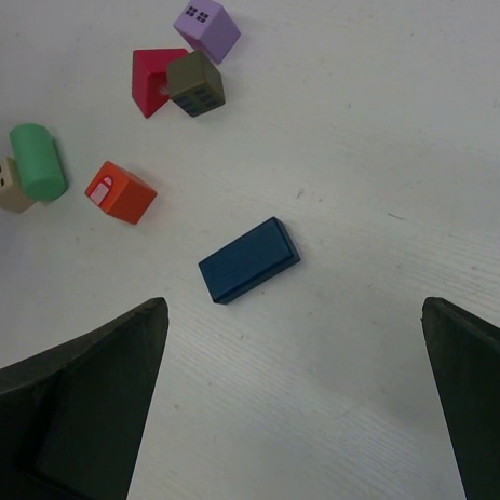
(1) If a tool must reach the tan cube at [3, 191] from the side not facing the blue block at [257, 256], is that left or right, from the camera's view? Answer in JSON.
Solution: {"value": "left"}
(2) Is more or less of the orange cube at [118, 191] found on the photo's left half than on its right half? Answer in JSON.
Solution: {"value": "more"}
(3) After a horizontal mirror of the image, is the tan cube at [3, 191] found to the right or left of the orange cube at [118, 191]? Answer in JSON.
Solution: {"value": "right"}
